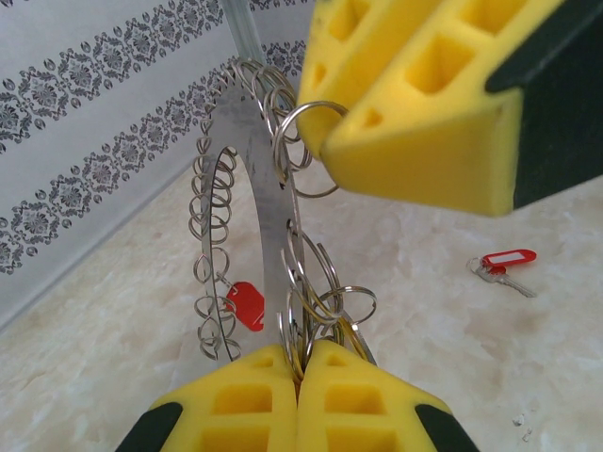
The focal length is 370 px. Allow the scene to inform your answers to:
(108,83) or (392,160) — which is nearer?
(392,160)

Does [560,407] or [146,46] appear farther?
[146,46]

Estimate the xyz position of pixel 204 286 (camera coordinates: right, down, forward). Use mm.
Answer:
(-108, 69, 444)

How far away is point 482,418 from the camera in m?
0.271

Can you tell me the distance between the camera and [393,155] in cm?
7.0

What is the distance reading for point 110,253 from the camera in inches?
21.30

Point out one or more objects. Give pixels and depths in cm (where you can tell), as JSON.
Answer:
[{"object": "red-tagged key", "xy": [504, 264], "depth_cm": 35.4}, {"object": "small red tag", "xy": [245, 306]}, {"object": "keyring", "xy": [266, 202]}]

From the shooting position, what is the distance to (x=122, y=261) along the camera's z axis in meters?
0.520

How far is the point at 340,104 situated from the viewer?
0.086 meters

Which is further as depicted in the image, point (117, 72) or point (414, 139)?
point (117, 72)

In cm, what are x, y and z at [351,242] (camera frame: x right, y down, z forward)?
(6.7, 1.6, 43.7)

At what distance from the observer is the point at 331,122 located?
3.45 inches

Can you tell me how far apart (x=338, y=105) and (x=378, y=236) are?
0.362m

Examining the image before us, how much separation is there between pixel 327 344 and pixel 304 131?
5.1 cm

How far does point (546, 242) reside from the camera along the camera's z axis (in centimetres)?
36.7

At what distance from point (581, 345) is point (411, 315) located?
0.131m

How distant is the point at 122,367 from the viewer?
387 mm

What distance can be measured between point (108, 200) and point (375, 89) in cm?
61.9
